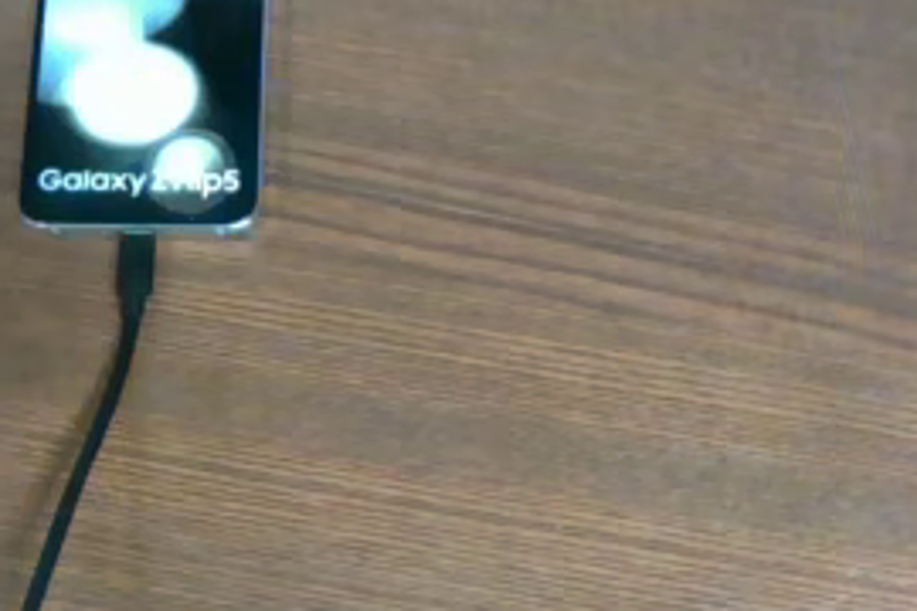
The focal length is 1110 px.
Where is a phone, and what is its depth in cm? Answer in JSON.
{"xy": [147, 56], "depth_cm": 34.0}
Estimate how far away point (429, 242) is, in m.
0.333
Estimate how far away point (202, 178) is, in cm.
33.0
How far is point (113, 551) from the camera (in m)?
0.308
